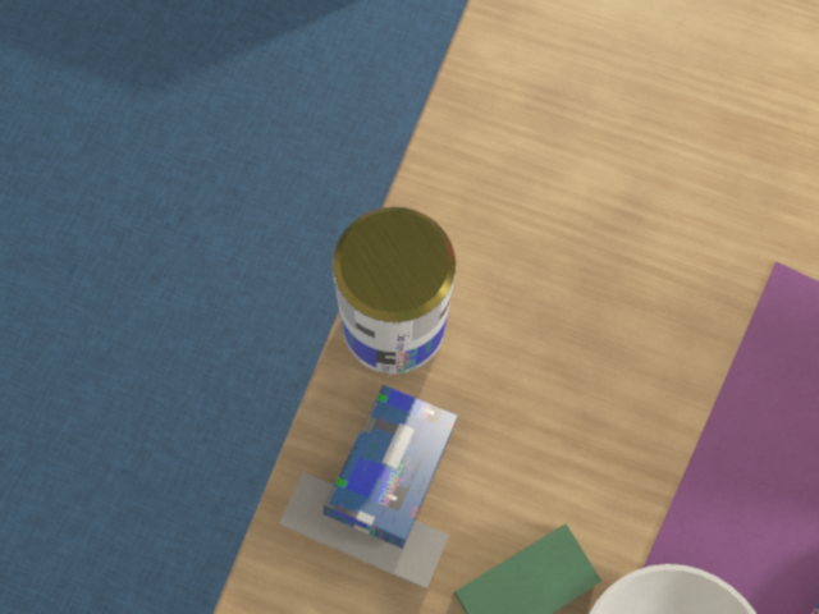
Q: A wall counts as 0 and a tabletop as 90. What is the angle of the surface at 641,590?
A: approx. 44°
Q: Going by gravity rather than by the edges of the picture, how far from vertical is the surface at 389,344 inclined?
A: approx. 0°
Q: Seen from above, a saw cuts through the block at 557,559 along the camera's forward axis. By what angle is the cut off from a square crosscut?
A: approx. 30°
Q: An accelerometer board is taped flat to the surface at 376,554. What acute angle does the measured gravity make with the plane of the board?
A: approx. 90°
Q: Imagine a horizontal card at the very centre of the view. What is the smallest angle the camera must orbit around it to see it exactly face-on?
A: approx. 18°
